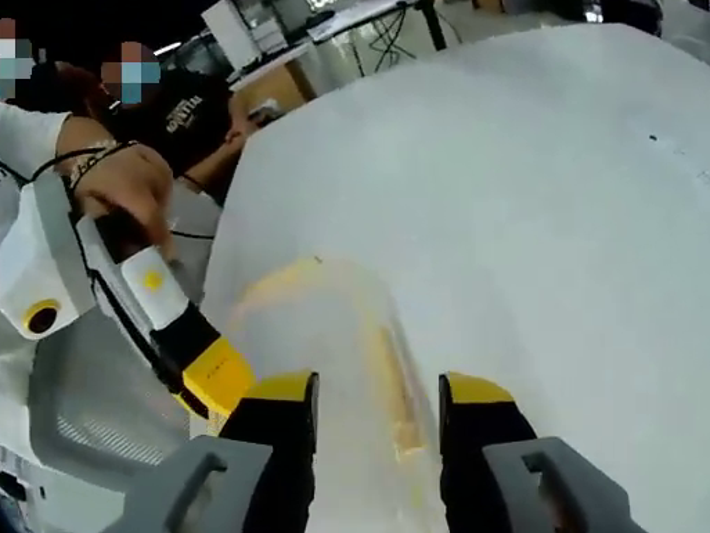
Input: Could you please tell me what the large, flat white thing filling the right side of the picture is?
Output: A white tabletop.
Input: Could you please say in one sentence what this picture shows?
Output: It shows a gripper's open black and yellow jaws over a clear plastic-looking item on a white tabletop, with a person holding another gripper device on the left.
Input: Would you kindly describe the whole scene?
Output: A pair of black and yellow gripper jaws reaches in from the bottom over a white table, where a clear item with yellowish edges lies. On the left, a hand holds a white, black and yellow device near a grey mesh-like basket. People in dark and light clothing, a cardboard box and another table with cables can be seen in the background.
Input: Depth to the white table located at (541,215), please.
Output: Around 206 mm.
